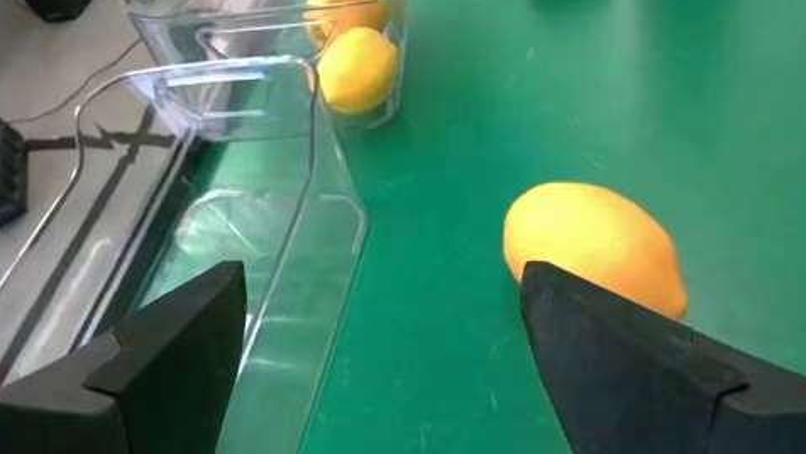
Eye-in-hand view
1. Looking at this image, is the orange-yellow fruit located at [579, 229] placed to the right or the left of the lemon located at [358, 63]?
Right.
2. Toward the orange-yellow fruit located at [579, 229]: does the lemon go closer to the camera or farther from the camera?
Closer.
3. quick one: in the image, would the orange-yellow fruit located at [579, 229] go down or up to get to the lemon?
Up.
